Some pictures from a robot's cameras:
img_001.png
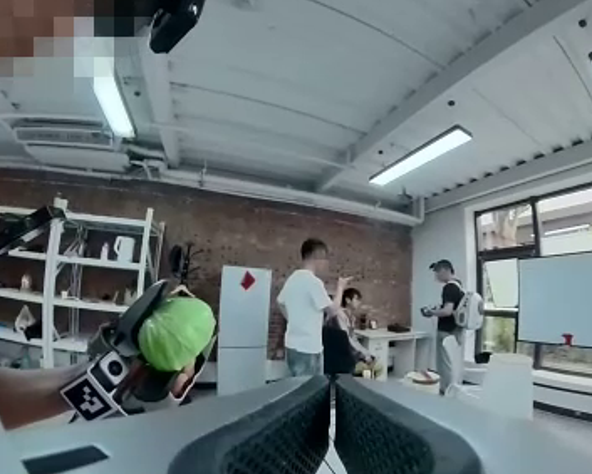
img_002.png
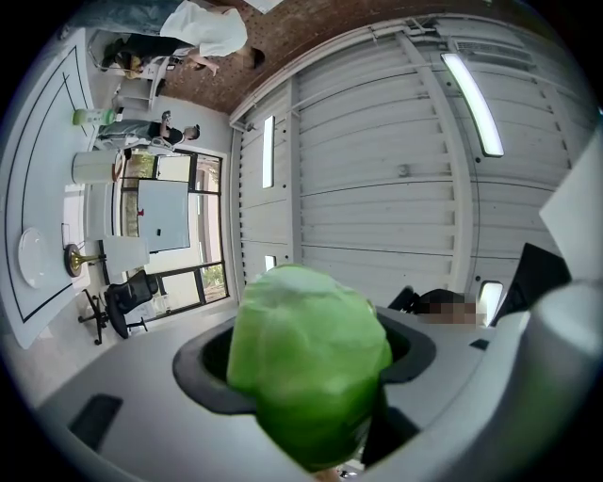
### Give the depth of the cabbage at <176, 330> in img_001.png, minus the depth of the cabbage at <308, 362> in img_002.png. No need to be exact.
20 cm

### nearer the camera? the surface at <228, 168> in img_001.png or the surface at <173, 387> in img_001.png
the surface at <173, 387> in img_001.png

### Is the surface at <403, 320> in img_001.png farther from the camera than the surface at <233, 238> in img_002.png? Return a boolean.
true

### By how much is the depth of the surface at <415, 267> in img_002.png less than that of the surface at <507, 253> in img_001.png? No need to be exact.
145 cm

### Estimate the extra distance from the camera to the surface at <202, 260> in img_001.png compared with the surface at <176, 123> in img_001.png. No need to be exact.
about 64 cm

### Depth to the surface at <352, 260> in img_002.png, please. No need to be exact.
about 167 cm

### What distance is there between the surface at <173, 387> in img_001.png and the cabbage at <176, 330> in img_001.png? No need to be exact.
about 6 cm

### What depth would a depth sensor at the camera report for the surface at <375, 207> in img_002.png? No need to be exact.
about 145 cm

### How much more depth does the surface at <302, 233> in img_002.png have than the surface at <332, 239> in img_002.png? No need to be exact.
about 28 cm

